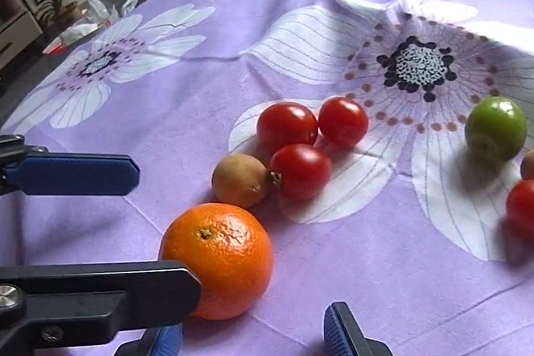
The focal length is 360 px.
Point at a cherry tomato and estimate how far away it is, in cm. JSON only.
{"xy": [300, 168], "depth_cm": 15.6}
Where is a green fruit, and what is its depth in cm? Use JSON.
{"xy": [495, 126], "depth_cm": 13.7}
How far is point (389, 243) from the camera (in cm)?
14.3
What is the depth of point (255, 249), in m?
0.12
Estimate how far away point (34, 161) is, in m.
0.12
